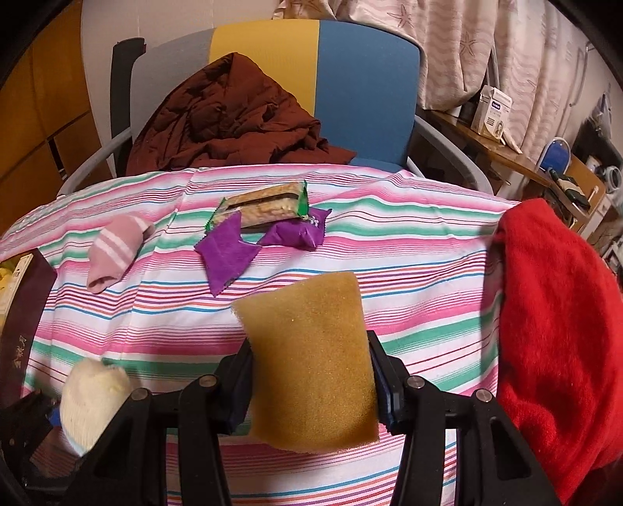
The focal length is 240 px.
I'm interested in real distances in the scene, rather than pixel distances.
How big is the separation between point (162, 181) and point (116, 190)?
109 mm

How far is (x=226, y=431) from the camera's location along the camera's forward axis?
0.064 metres

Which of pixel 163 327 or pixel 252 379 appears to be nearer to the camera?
pixel 252 379

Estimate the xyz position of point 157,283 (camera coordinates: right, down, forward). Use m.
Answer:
(-0.143, 0.011, 0.192)

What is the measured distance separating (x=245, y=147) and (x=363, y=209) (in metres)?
0.361

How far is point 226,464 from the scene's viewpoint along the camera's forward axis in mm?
111

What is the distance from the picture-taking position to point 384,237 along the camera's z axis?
258 millimetres

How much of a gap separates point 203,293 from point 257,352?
0.124 m

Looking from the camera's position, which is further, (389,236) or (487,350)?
(389,236)

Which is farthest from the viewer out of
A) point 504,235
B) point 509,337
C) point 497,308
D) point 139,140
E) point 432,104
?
point 432,104

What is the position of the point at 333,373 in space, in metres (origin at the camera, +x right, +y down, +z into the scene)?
(0.009, 0.038, 0.083)

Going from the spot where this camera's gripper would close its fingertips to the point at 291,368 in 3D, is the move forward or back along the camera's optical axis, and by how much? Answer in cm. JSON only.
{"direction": "back", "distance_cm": 4.4}

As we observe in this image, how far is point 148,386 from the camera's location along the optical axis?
135 mm

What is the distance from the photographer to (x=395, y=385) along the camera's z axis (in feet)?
0.247

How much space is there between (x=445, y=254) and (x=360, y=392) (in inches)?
9.06

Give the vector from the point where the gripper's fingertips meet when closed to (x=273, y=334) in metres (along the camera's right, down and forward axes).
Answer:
(-0.015, -0.012, -0.039)

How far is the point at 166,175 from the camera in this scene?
312 millimetres

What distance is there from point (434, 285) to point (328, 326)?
0.179m

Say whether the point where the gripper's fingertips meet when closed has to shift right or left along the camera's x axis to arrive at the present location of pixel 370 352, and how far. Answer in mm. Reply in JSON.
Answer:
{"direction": "right", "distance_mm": 24}

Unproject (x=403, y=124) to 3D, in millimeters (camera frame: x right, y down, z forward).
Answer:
(339, -539, 704)

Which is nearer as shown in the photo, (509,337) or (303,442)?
(303,442)

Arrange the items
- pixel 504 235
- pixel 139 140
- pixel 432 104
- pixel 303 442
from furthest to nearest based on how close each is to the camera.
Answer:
pixel 432 104, pixel 139 140, pixel 504 235, pixel 303 442

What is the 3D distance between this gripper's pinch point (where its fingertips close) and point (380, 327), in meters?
0.083

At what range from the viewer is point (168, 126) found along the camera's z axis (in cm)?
61.2

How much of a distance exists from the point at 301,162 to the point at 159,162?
18.36 inches

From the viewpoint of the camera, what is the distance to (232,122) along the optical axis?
0.583m

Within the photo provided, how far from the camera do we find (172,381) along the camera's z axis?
142 mm
